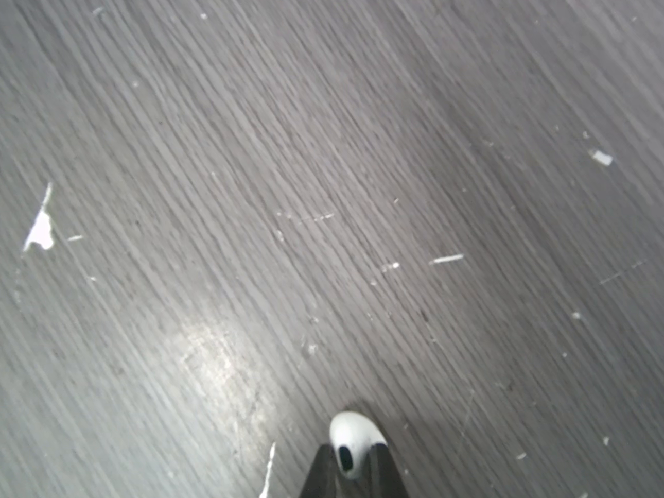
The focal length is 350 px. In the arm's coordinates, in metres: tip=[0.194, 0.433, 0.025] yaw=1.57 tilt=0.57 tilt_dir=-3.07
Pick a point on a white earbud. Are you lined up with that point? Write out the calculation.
White earbud: pixel (353, 433)
Where the gripper would land: (350, 451)
Offset right in the image ≈ 0.001 m
Offset up in the image ≈ 0.005 m
Image right, in the arm's axes = (cos(yaw), sin(yaw)) = (cos(1.57), sin(1.57)) = (0.001, 1.000)
Image up, in the arm's axes = (-sin(yaw), cos(yaw)) = (-1.000, 0.001)
Move = offset right * image right + offset up * image up = 0.001 * (0.001, 1.000) + 0.005 * (-1.000, 0.001) = (-0.005, 0.001) m
Target = tip + move = (0.194, 0.433) + (-0.005, 0.001) = (0.189, 0.434) m
Distance to move = sqrt((-0.005)^2 + 0.001^2) = 0.005 m
Lined up (within 0.02 m)? 0.005 < 0.02, so yes
